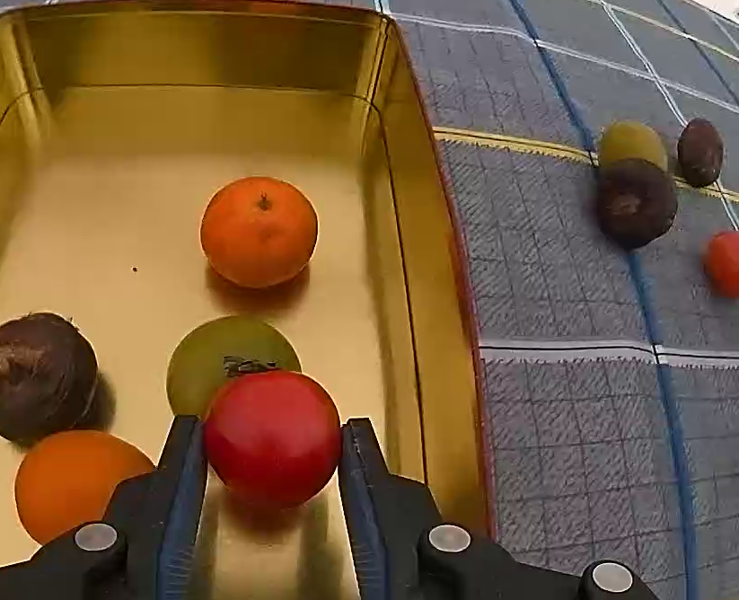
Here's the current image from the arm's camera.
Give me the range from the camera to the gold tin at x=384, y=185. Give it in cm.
22.1 centimeters

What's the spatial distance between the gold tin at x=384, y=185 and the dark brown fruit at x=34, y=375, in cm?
15.0 centimeters

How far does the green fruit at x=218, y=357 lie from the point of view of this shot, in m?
0.136 meters

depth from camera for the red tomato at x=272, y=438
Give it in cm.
10.6 centimeters

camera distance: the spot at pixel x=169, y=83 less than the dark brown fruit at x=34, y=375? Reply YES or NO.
NO

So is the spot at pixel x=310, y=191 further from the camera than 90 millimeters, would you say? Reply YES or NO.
YES

